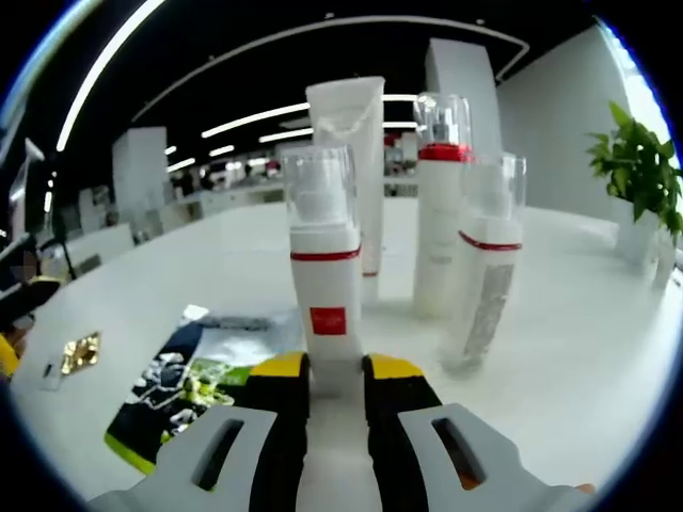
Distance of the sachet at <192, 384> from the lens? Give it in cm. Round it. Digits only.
11
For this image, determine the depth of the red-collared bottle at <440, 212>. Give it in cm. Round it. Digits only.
14
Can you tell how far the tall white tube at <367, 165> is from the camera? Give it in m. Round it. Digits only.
0.15
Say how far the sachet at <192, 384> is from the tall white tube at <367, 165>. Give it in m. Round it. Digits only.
0.19
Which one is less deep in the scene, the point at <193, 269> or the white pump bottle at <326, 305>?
white pump bottle at <326, 305>
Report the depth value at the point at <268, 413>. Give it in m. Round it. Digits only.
0.06
